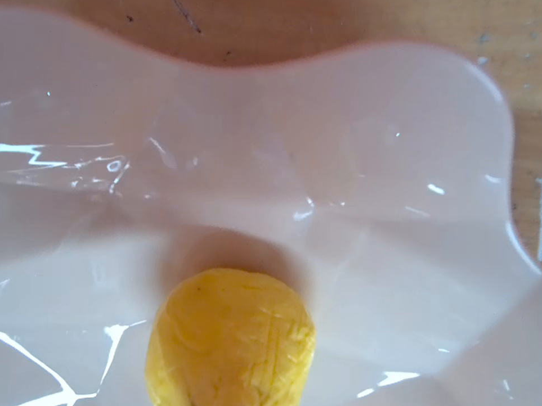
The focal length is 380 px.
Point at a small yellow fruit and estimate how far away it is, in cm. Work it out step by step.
Location: (231, 350)
Edge pixels: (150, 341), (305, 379)
Size in the image = √((305 − 150)² + (379 − 341)²) = 160 px
Physical size ≈ 4.7 cm
Distance = focal length × physical size / size in the image = 380 × 4.7 / 160 = 11.2 cm
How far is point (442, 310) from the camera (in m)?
0.12
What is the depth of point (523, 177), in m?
0.14
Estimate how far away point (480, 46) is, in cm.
13.5
